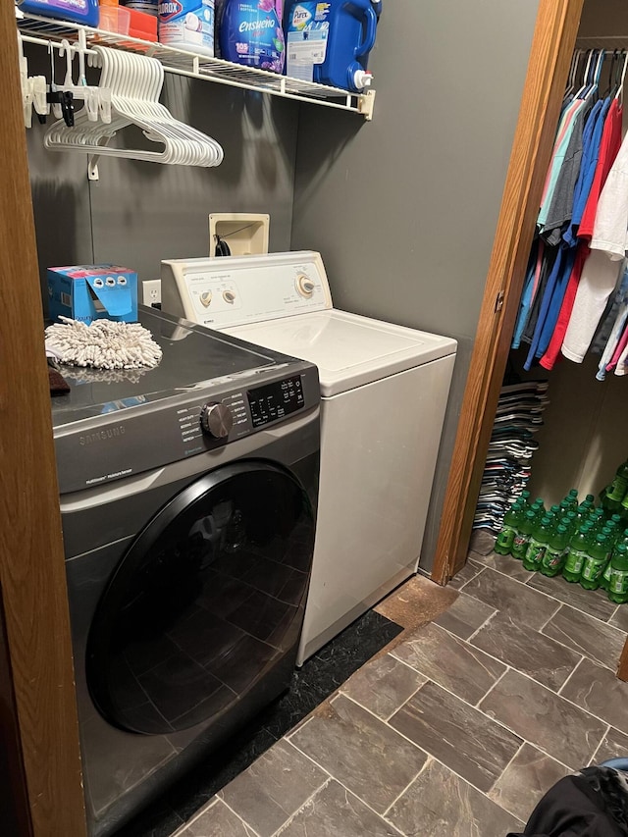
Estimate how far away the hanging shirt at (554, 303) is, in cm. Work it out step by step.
Endpoints: (571, 248), (535, 359)
Real size ≈ 37.6 cm
Size in pixels = √((571 - 535)² + (359 - 248)²) = 117 px
Focal length ≈ 610 px
Depth = focal length × real size / size in pixels = 610 × 37.6 / 117 = 196.0 cm
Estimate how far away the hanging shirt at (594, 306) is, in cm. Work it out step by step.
Endpoints: (606, 254), (572, 362)
Real size ≈ 35.5 cm
Size in pixels = √((606 - 572)² + (362 - 254)²) = 113 px
Depth = focal length × real size / size in pixels = 610 × 35.5 / 113 = 191.6 cm
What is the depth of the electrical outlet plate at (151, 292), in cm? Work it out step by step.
Endpoints: (151, 279), (151, 306)
Real size ≈ 7.8 cm
Size in pixels = 306 - 279 = 27 px
Depth = focal length × real size / size in pixels = 610 × 7.8 / 27 = 176.2 cm
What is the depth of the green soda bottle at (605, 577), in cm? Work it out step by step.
Endpoints: (611, 562), (600, 588)
Real size ≈ 9.9 cm
Size in pixels = √((611 - 600)² + (588 - 562)²) = 28 px
Depth = focal length × real size / size in pixels = 610 × 9.9 / 28 = 215.7 cm
